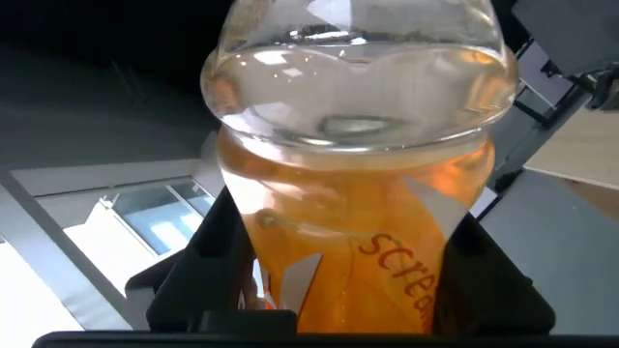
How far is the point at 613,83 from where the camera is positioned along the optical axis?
0.834 metres

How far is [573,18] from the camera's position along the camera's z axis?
0.775 meters

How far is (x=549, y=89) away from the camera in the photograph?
1.176 meters

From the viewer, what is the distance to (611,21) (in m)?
0.679

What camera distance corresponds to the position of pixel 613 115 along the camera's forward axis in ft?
2.570
